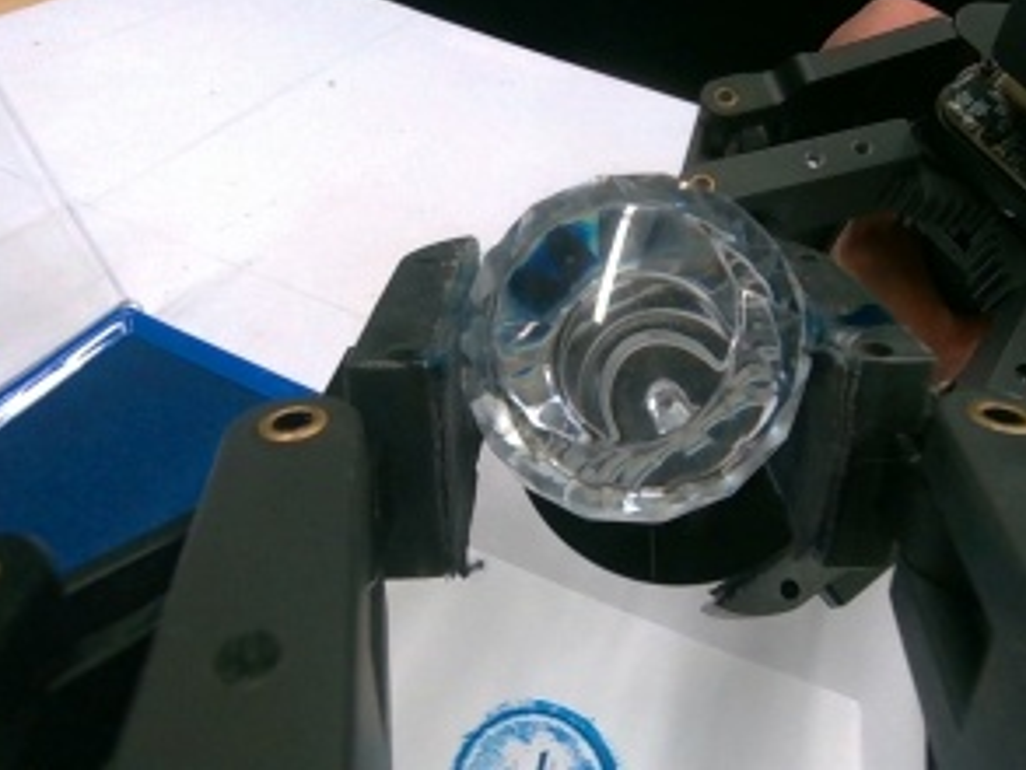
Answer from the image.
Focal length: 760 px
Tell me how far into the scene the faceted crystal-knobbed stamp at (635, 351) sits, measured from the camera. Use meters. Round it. 0.08 meters
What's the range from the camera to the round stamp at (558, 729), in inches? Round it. 8 inches
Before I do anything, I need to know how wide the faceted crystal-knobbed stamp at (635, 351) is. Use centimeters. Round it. 4 centimeters
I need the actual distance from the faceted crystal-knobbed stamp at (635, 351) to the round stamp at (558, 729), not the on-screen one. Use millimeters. 149 millimeters
